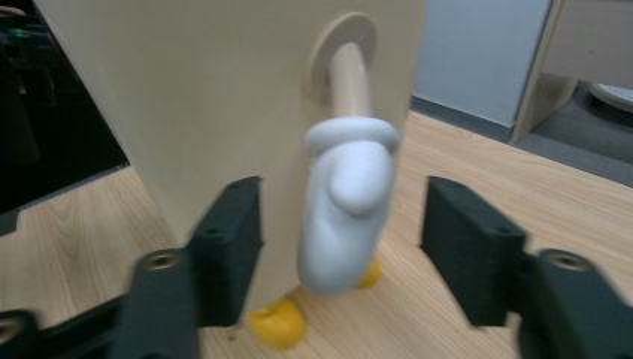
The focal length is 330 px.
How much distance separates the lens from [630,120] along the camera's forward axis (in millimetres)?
1437

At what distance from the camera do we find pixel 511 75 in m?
1.289

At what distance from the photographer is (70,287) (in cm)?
29.6

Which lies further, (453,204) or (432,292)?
(432,292)

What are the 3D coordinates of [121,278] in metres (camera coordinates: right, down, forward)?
(-0.180, 0.092, 0.299)

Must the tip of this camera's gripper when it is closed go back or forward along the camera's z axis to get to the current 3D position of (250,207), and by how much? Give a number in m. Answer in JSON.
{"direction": "back", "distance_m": 0.026}

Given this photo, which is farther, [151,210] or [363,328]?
[151,210]

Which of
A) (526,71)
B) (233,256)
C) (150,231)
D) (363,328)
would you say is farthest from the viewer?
(526,71)

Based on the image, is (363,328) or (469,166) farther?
(469,166)

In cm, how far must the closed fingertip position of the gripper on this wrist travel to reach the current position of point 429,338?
17.5

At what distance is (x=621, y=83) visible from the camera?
3.502 ft

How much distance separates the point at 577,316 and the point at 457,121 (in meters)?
1.670

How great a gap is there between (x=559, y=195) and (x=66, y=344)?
402 mm

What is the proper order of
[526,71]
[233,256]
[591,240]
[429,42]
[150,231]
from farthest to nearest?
[429,42] > [526,71] > [150,231] > [591,240] > [233,256]

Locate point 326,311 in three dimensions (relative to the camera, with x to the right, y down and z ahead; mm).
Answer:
(8, 104, 255)

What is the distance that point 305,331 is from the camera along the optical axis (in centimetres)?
24.3

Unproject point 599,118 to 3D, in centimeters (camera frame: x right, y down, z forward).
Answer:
(130.3, -27.7, 147.8)

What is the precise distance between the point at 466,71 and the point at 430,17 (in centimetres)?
28.5

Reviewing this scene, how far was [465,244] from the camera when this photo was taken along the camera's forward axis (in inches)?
3.06

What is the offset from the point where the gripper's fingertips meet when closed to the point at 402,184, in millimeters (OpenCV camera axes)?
(89, 0, 256)

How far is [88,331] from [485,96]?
1.605m

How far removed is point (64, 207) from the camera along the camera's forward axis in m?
0.395

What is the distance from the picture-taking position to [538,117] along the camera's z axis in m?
1.447

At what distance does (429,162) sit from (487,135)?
1273mm

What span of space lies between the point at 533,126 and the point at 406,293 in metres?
1.554

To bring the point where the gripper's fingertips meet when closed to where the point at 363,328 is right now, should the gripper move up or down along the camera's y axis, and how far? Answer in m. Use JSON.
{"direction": "down", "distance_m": 0.104}

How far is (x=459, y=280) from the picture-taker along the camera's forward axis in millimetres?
81
